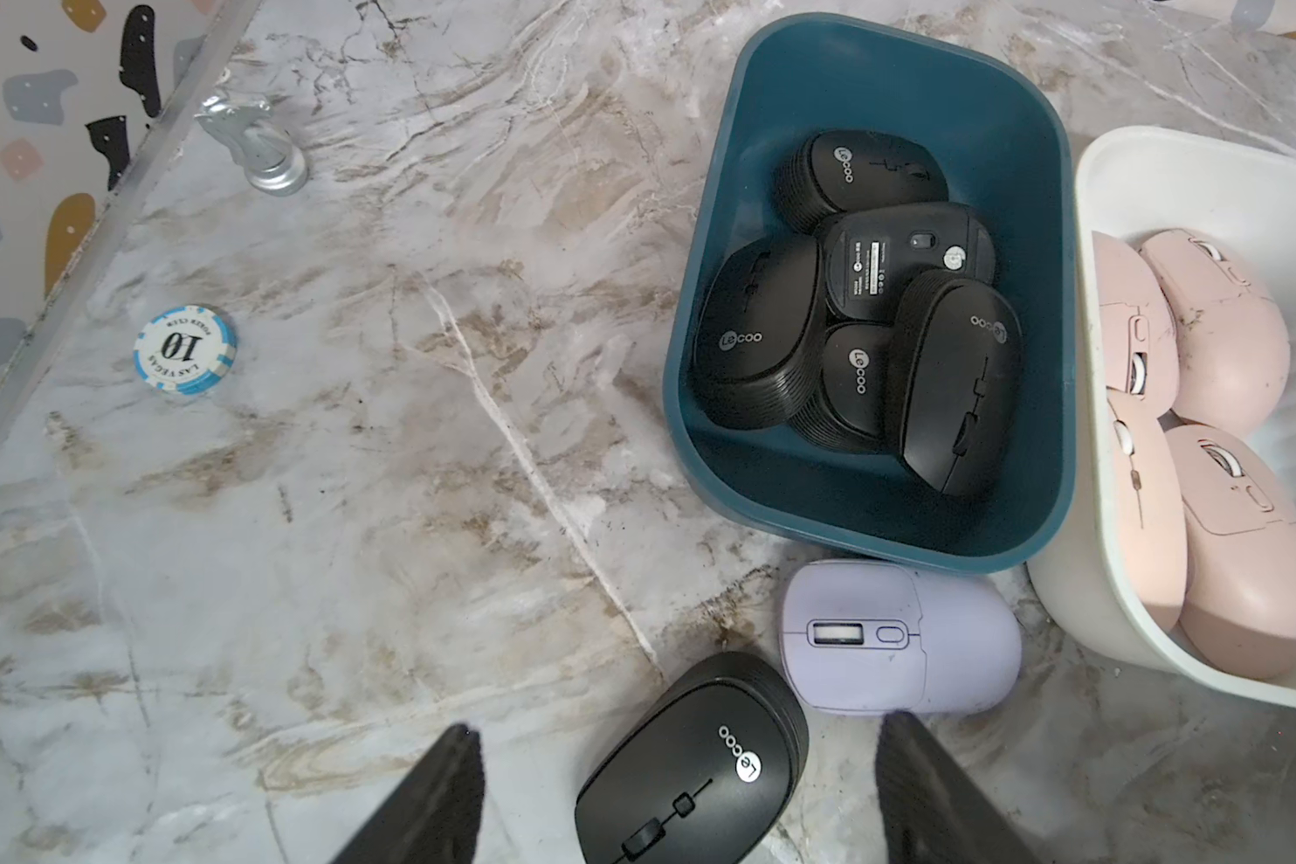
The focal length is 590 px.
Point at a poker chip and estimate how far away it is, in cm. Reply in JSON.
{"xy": [187, 343], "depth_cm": 27.3}
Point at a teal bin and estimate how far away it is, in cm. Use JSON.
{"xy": [828, 71], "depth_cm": 30.6}
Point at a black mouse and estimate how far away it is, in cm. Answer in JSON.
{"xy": [688, 791], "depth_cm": 21.6}
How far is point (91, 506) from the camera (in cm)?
25.4
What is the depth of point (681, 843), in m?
0.214
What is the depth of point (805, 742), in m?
0.237
